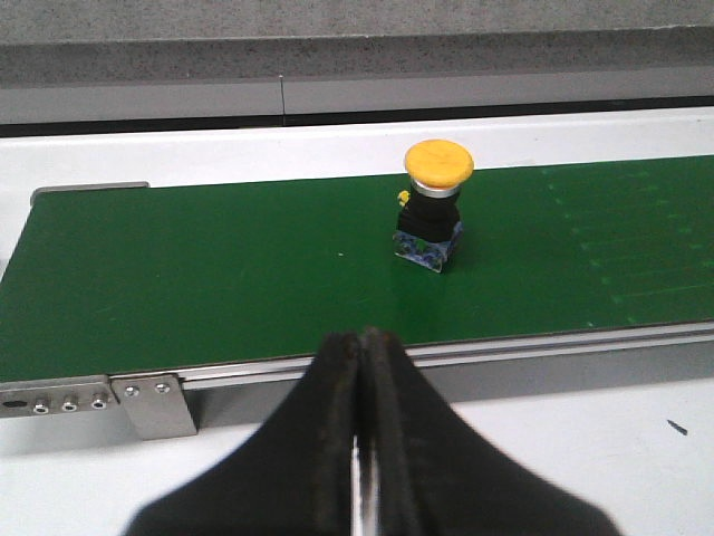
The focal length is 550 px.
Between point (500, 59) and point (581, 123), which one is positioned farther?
point (581, 123)

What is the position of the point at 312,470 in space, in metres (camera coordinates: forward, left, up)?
(0.068, 0.006, -0.028)

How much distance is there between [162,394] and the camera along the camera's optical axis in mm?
297

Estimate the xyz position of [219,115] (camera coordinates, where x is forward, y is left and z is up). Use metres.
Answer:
(0.551, 0.139, 0.128)

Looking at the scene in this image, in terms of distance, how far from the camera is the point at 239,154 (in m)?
0.53

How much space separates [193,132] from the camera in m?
0.55

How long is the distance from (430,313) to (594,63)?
0.37 m

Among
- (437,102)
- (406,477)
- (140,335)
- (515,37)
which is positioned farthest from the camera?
(437,102)

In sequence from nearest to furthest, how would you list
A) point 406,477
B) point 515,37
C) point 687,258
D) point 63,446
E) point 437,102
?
point 406,477 < point 63,446 < point 687,258 < point 515,37 < point 437,102

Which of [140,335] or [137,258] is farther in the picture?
[137,258]

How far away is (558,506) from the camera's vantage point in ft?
0.20

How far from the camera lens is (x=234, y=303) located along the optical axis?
0.32 metres

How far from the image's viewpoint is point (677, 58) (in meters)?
0.55

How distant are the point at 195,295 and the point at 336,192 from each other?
4.89 inches

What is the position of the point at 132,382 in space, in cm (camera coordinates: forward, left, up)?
(28.8, 11.8, -7.3)

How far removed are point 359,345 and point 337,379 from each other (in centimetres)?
1.9

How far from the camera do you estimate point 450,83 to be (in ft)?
1.81

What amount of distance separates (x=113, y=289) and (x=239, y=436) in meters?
0.12

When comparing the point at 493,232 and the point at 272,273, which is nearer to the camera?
the point at 272,273

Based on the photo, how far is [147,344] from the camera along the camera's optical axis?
0.982ft

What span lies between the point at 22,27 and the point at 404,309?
42.7cm

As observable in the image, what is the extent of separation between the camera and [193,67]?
0.50 meters

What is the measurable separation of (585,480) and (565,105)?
15.84 inches
